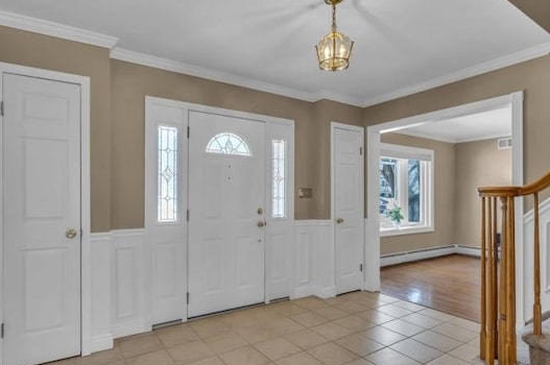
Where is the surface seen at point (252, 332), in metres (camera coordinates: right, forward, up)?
(-0.22, 2.96, -1.43)

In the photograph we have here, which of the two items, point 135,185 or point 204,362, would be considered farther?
point 135,185

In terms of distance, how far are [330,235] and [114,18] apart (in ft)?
10.6

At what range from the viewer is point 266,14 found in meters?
2.41

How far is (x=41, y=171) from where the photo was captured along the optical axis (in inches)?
92.1

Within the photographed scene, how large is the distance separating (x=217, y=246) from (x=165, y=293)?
0.71 m

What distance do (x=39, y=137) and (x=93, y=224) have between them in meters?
0.78

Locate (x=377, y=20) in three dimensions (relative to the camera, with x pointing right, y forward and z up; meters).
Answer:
(0.77, 2.52, 1.22)

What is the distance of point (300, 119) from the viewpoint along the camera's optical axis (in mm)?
4176

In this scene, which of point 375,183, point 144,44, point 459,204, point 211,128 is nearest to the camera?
point 144,44

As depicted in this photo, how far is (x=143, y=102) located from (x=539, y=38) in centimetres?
348

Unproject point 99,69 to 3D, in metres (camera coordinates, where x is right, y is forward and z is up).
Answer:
(-1.47, 2.64, 0.94)

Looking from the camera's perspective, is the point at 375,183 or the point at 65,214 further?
the point at 375,183

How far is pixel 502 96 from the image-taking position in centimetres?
322

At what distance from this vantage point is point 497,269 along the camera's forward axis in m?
2.01

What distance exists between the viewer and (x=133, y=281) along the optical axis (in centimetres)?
284

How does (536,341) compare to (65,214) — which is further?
(65,214)

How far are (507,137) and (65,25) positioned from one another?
7512 mm

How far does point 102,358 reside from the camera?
2390mm

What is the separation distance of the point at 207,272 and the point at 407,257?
4.44 meters

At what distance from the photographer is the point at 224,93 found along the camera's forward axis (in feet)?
11.6

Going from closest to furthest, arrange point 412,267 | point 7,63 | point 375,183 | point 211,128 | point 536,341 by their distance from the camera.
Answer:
1. point 536,341
2. point 7,63
3. point 211,128
4. point 375,183
5. point 412,267

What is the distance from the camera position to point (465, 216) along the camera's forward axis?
7.09 m
